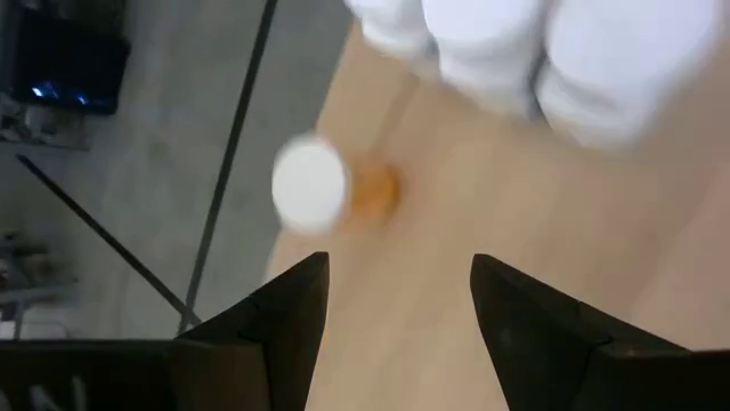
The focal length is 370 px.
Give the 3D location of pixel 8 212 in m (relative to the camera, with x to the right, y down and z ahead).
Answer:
(-2.943, 0.033, 2.991)

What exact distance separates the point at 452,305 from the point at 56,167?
331.8 centimetres

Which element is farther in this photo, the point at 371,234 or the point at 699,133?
the point at 371,234

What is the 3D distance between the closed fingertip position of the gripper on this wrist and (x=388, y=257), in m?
0.116

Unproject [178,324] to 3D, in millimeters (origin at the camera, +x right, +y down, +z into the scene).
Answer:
(-956, 584, 1848)

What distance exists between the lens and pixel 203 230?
1.738 meters

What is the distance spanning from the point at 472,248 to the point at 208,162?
174.6cm

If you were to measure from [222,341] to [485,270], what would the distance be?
0.064 meters

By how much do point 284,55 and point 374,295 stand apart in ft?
4.760

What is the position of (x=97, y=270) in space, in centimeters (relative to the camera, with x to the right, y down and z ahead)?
(-168.0, 37.9, 226.7)

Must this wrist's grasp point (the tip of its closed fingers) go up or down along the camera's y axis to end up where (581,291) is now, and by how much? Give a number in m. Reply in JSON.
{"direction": "down", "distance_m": 0.020}

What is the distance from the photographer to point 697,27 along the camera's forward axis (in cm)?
9.3

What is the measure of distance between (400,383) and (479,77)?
179mm

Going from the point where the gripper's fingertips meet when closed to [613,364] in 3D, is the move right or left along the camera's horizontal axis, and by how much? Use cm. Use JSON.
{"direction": "right", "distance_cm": 2.6}

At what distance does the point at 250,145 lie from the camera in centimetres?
157.7

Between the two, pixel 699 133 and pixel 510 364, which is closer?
pixel 510 364

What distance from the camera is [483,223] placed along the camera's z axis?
0.197 metres

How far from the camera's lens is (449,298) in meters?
0.207

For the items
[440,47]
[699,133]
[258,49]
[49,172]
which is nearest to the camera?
[440,47]

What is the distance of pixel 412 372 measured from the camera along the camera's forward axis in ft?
0.720

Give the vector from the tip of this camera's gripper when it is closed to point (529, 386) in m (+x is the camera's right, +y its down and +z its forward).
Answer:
(0.023, 0.017, -0.035)

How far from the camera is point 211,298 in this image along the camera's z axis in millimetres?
1714

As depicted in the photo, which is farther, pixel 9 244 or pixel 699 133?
pixel 9 244

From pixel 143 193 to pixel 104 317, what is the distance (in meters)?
0.866

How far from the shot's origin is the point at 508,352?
83 millimetres

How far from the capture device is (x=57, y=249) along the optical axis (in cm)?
255.7

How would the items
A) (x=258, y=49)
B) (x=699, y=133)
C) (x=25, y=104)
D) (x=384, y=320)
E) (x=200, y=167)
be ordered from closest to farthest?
1. (x=699, y=133)
2. (x=384, y=320)
3. (x=258, y=49)
4. (x=200, y=167)
5. (x=25, y=104)
